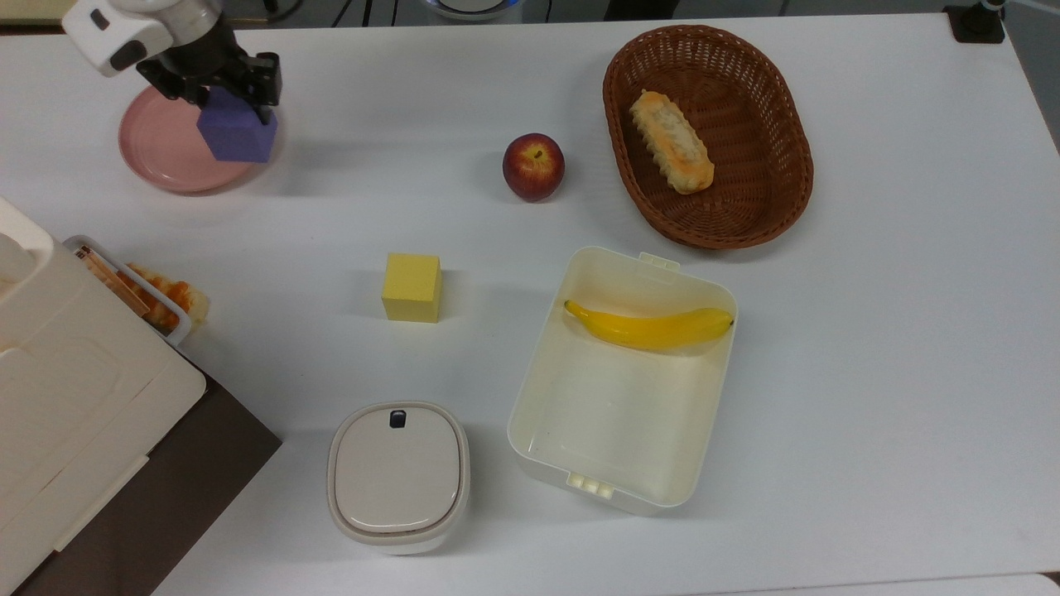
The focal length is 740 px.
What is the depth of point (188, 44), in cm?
66.9
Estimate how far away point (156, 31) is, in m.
0.626
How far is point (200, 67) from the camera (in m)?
0.696
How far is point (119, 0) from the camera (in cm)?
59.9
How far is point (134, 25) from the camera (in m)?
0.616
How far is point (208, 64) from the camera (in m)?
0.697
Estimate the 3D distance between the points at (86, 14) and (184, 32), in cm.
7.7
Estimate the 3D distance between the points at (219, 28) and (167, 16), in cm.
7.0
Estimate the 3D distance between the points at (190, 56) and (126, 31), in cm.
6.6
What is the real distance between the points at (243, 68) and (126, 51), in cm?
12.4
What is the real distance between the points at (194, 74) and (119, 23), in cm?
9.0
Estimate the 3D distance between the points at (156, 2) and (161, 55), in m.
0.083
